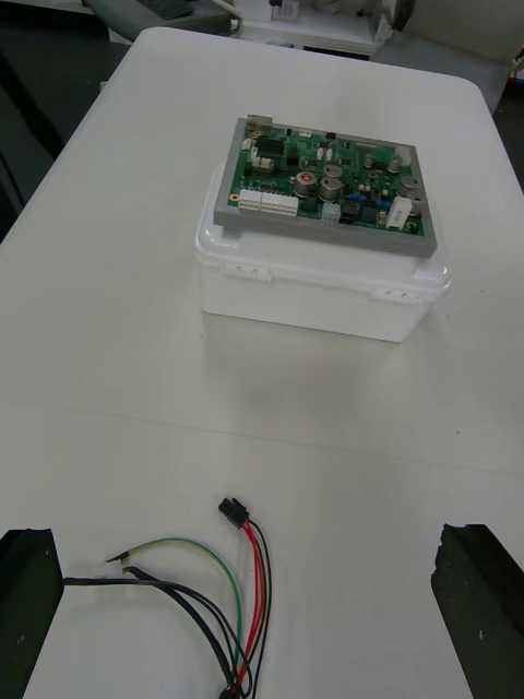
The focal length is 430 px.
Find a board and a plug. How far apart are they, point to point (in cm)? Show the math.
Board: at (324, 185), depth ~ 37.8 cm
Plug: at (230, 510), depth ~ 35.7 cm
Difference in the image plane ~ 29.2 cm
Depth difference = 37.8 - 35.7 = 2.1 cm
Distance = sqrt(difference in the image plane**2 + depth difference**2) = sqrt(29.2**2 + 2.1**2) = 29.3 cm
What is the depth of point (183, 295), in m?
0.498
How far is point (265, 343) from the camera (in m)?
0.472
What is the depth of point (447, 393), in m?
0.459
